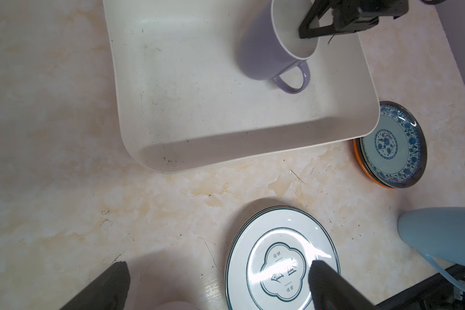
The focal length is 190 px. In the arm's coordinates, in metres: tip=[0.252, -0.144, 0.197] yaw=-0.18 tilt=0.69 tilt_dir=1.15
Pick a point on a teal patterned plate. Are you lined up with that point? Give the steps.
Teal patterned plate: pixel (391, 145)
Spot straight below the gripper: (188, 231)
Error right in the image: about 0.378 m
Error up in the image: about 0.137 m
Image right, in the arm's axes = (cos(yaw), sin(yaw)) = (cos(-0.18), sin(-0.18)) = (0.984, -0.179)
Image up, in the arm's axes = (-sin(yaw), cos(yaw)) = (0.179, 0.984)
Move = error right * image right + error up * image up = 0.378 * (0.984, -0.179) + 0.137 * (0.179, 0.984) = (0.396, 0.067) m
New position = tip + move = (0.252, -0.144) + (0.396, 0.067) = (0.648, -0.077) m
Length of the move = sqrt(0.396^2 + 0.067^2) = 0.402 m
Lined up (within 0.02 m)? 0.402 >= 0.02, so no
